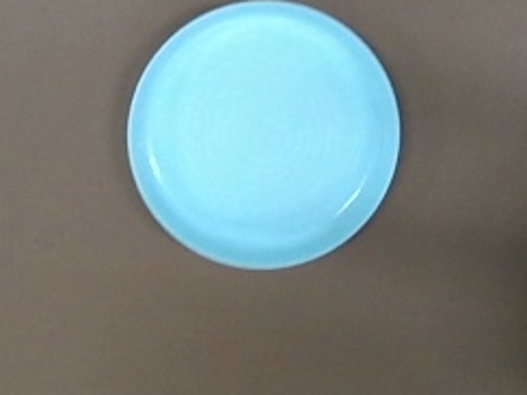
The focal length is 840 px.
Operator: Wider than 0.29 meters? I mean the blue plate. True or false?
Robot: False.
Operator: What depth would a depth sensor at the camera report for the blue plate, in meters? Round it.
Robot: 0.58
